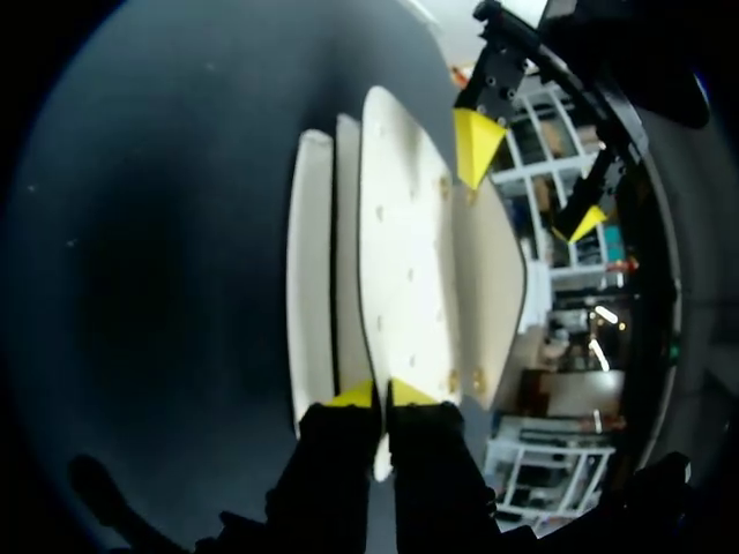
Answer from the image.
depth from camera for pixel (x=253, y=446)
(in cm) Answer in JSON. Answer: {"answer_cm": 10.1}
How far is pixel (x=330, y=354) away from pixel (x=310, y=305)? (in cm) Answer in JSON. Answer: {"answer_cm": 3.1}
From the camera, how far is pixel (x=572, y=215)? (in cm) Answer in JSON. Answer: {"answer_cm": 12.8}
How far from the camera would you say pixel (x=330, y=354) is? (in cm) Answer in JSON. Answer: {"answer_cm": 13.5}
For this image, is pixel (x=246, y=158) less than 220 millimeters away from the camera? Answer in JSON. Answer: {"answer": true}
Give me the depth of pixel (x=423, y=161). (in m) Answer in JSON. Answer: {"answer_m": 0.151}
